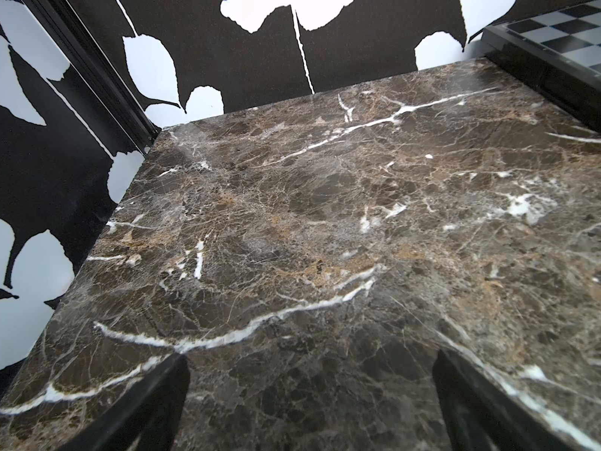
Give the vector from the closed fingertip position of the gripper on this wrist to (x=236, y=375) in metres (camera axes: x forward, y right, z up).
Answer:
(0.068, -0.044, -0.041)

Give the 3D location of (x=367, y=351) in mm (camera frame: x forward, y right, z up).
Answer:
(155, 41, -71)

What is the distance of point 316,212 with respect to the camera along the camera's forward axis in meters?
0.23

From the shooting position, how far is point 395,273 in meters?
0.18

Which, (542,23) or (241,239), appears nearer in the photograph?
(241,239)

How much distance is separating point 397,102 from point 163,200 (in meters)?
0.30

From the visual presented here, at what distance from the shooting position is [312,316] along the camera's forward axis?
0.17 metres

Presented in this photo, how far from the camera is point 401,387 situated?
0.14 metres

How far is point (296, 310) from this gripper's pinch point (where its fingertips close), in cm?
8.4

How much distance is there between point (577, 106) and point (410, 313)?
0.25m

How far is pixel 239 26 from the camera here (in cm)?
34.0

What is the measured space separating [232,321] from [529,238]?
0.22m

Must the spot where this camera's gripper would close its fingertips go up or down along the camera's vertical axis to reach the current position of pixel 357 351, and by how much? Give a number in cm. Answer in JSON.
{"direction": "down", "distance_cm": 2.4}

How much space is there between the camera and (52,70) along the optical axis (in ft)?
1.07

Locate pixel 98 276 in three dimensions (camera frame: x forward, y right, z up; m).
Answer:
(0.244, -0.189, -0.045)

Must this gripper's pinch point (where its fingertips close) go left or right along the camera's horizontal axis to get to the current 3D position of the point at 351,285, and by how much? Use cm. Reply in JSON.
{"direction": "right", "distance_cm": 3.3}

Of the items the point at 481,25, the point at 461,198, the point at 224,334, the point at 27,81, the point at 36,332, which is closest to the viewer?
the point at 224,334

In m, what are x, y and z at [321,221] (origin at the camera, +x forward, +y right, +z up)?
(0.222, 0.018, 0.003)

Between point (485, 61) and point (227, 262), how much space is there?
15.47 inches

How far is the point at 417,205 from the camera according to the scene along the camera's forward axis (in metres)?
0.21

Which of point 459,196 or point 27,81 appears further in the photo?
point 27,81

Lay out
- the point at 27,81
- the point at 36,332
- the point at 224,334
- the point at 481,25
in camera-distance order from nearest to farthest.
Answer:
the point at 224,334
the point at 36,332
the point at 27,81
the point at 481,25

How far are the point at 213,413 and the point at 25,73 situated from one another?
0.40 meters

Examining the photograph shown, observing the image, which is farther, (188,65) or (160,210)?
(188,65)

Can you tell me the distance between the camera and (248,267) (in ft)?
0.69

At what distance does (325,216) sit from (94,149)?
357 millimetres

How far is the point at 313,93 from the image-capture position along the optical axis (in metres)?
0.40
